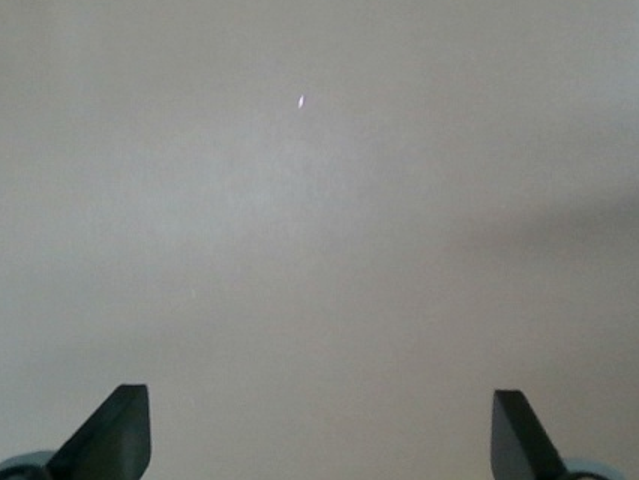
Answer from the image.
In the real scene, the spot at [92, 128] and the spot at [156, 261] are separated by 0.14 meters, point to point.
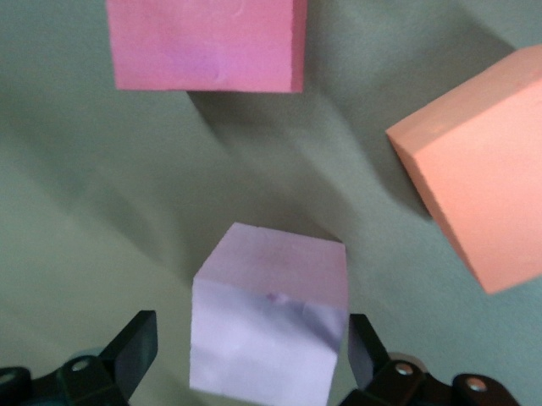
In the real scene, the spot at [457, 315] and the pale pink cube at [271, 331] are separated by 0.12 meters, point to point.
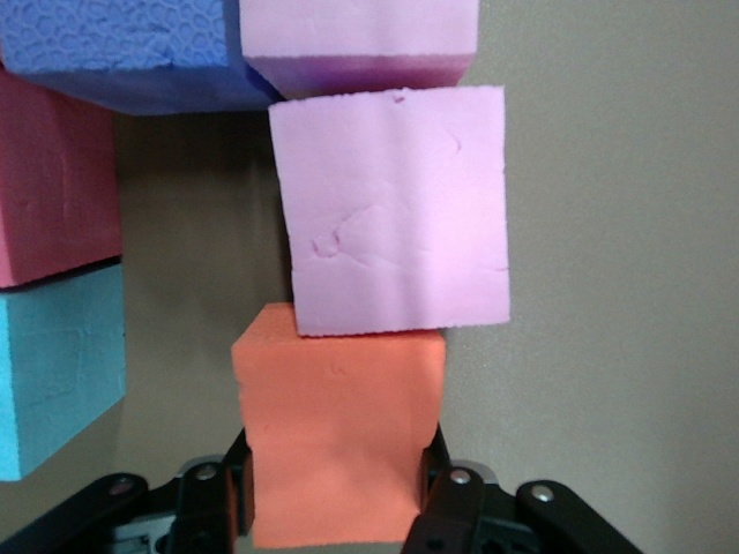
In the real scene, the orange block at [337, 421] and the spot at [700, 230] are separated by 0.16 meters, point to point.
